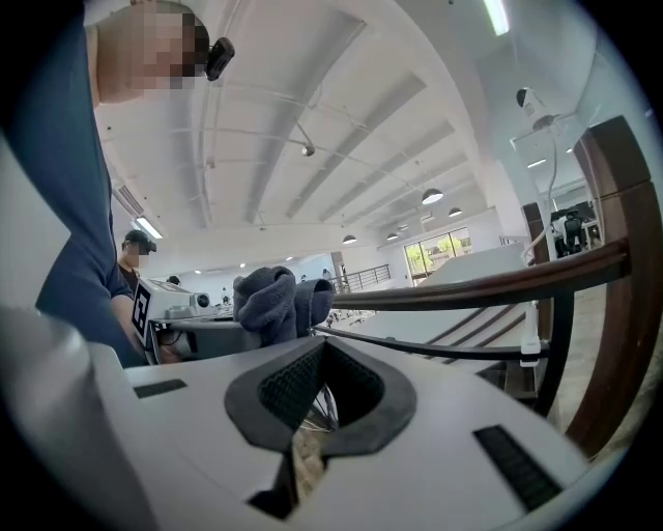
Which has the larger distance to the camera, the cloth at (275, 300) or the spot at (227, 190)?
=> The spot at (227, 190).
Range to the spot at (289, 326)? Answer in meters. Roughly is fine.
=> 0.13 meters.
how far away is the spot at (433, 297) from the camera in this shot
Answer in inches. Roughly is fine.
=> 16 inches.
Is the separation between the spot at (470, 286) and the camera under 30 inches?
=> Yep.
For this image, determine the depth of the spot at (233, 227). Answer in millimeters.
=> 4575 millimeters.
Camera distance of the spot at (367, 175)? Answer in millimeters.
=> 4075 millimeters.
